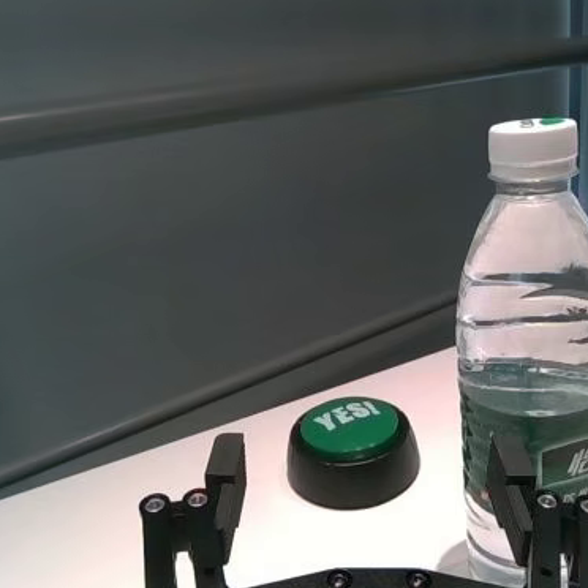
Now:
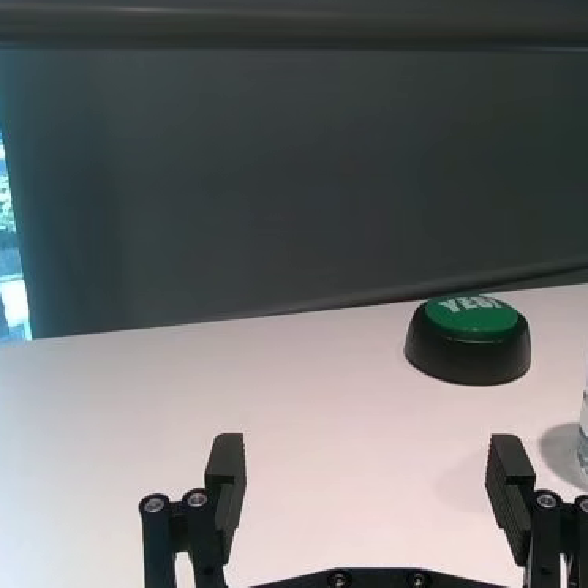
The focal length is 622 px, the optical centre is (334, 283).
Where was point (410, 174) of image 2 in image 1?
[292, 228]
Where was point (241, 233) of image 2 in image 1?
[124, 322]
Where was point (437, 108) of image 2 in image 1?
[307, 158]
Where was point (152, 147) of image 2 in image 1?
[7, 253]
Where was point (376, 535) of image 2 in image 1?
out of view
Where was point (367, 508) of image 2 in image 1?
out of view
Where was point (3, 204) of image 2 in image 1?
out of view
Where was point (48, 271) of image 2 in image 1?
out of view
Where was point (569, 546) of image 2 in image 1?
on the gripper
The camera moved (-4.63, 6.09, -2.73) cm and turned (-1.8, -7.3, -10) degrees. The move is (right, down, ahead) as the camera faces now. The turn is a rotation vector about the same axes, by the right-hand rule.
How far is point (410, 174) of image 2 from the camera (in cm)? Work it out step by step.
Same point in image 1: (292, 228)
Lens distortion: small
With the camera's turn undone = (292, 228) rotated by (1.8, 7.3, 10) degrees = (383, 209)
Parallax in y = 209 − 174 = 35 px
Pixels from centre = 209 − 283 = -74 px
Depth = (focal length × move down − pixels from centre × move ahead) / parallax = (622 × 6.09 − (-74) × (-2.73)) / 35 = (3787.98 − 202.02) / 35 = 3585.96 / 35 = 102.5 cm
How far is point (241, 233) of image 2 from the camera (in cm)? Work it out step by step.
Same point in image 1: (124, 322)
Lens distortion: small
With the camera's turn undone = (124, 322) rotated by (1.8, 7.3, 10) degrees = (207, 272)
Parallax in y = 272 − 233 = 39 px
Pixels from centre = 272 − 283 = -11 px
Depth = (focal length × move down − pixels from centre × move ahead) / parallax = (622 × 6.09 − (-11) × (-2.73)) / 39 = (3787.98 − 30.03) / 39 = 3757.95 / 39 = 96.4 cm
